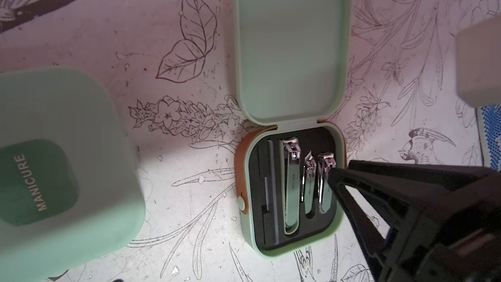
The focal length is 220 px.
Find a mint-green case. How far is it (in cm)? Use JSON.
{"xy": [34, 203], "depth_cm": 12.3}
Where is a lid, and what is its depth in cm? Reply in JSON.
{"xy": [293, 23], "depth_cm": 19.6}
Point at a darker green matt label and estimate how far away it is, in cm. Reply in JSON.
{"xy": [25, 175], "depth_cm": 12.0}
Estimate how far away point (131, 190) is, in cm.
14.0
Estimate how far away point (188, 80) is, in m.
0.17
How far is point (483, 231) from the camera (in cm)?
10.4
